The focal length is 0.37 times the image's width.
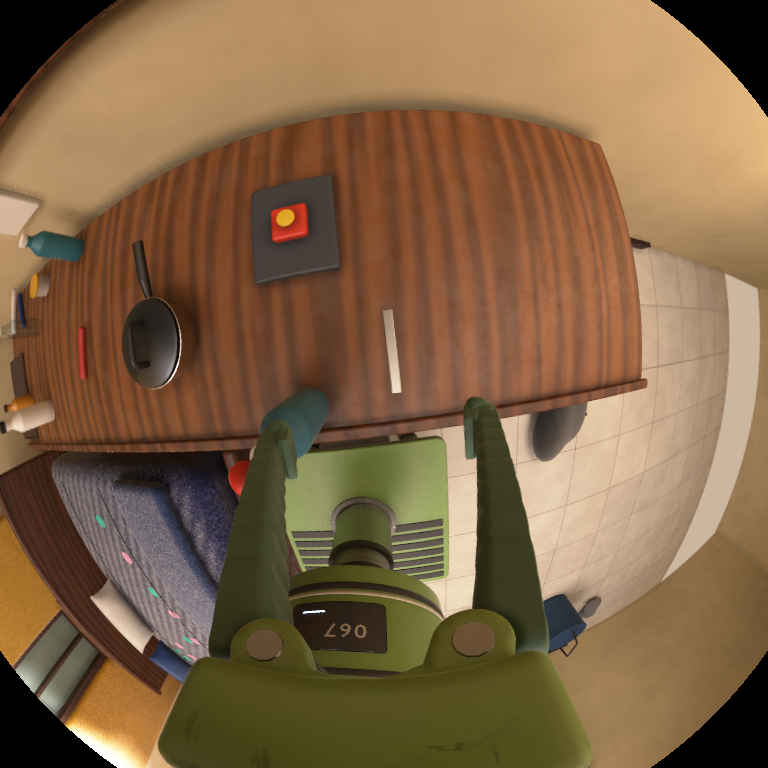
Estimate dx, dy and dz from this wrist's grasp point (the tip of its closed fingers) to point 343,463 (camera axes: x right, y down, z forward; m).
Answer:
(-0.105, 0.177, 0.511)

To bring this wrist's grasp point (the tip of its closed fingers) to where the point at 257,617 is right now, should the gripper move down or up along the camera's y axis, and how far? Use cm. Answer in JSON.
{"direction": "down", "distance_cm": 2.1}

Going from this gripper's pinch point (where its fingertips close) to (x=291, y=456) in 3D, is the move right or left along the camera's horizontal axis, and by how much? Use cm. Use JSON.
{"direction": "left", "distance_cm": 6.2}

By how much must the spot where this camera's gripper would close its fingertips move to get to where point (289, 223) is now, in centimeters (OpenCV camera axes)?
(-13.0, -26.8, 11.1)

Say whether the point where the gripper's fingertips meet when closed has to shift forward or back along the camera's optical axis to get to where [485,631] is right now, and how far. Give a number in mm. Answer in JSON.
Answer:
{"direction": "back", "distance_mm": 190}

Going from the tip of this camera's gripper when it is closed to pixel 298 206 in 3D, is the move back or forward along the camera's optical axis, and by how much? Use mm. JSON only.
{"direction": "forward", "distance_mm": 119}

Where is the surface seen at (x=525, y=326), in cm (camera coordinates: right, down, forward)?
(23.7, -9.6, 42.5)

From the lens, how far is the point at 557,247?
0.400 metres

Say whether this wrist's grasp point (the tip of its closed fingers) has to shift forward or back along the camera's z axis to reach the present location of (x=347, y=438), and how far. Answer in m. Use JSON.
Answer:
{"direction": "forward", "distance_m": 0.205}

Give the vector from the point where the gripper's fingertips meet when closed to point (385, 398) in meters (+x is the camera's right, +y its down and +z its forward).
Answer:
(0.007, -0.017, 0.211)

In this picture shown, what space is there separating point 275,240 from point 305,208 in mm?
66

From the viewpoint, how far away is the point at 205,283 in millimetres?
398

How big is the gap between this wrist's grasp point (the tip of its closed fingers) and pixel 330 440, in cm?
22.6

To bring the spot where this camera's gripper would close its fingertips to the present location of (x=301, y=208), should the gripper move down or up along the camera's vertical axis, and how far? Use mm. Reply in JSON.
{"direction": "up", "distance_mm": 301}

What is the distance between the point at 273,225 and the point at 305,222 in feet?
0.164

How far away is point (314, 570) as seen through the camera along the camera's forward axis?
16.08 inches

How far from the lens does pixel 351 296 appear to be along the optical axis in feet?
1.351

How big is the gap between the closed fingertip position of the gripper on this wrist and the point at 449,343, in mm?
247

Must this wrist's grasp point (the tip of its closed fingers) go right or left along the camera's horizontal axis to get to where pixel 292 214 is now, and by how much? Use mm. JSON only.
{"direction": "left", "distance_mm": 126}

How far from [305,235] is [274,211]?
67mm
